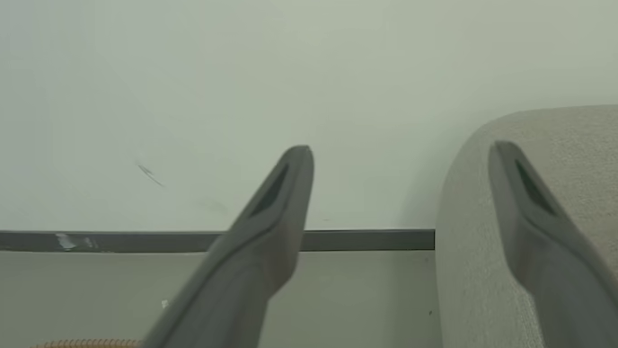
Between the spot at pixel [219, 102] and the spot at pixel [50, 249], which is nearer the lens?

the spot at pixel [219, 102]

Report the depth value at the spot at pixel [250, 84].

61.3 centimeters

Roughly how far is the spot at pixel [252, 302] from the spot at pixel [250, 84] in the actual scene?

55.7 centimeters

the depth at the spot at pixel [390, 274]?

71.7 centimeters

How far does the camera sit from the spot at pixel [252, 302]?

7.9 centimeters

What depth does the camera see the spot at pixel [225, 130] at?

66.6 centimeters

